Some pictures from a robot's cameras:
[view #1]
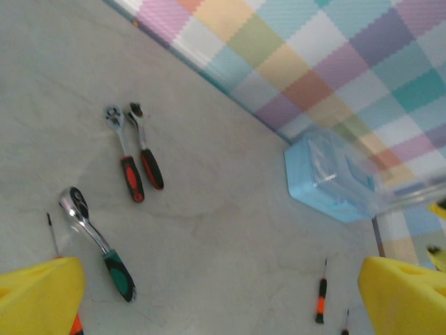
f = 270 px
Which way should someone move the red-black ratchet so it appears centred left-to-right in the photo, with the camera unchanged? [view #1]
right
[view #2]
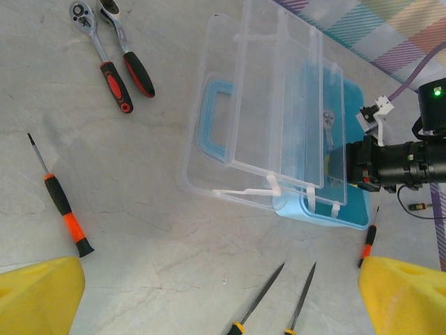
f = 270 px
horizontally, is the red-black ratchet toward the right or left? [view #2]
left
